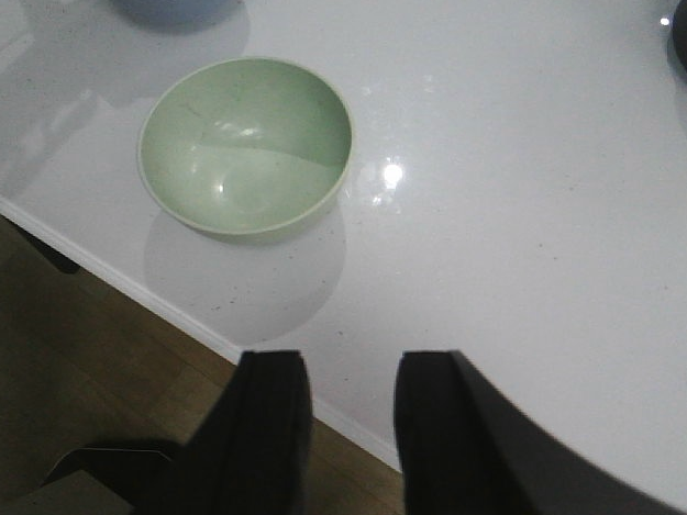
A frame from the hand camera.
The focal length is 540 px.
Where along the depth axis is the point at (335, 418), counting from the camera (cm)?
32.1 cm
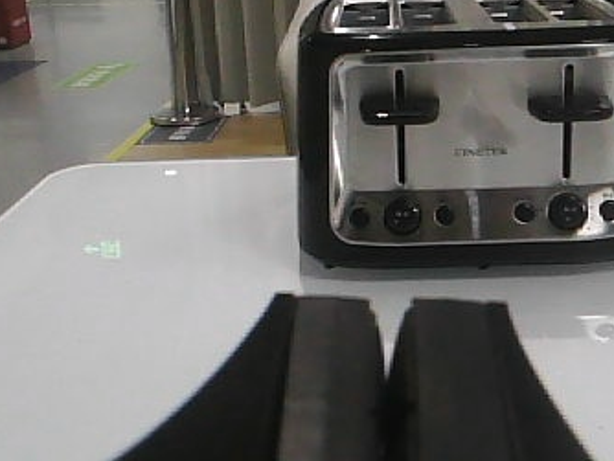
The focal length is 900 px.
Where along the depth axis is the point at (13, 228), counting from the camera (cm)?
80.2 cm
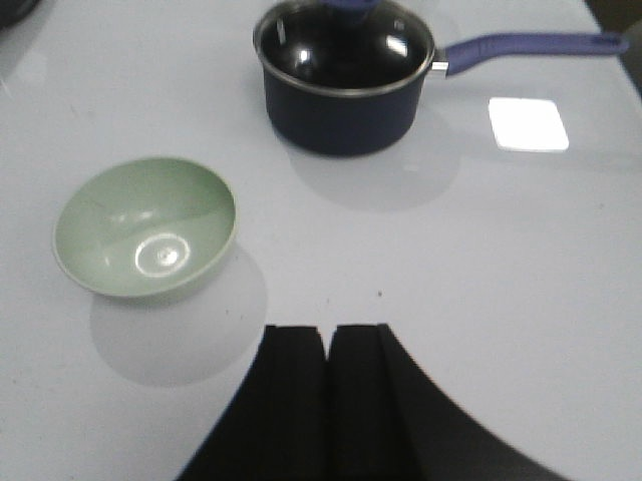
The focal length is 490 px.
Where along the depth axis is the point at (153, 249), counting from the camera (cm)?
42.8 cm
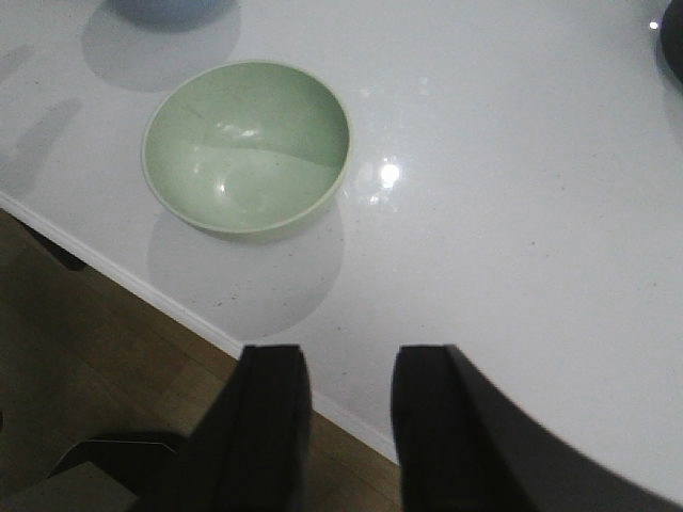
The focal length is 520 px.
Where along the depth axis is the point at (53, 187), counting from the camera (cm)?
38.7 cm
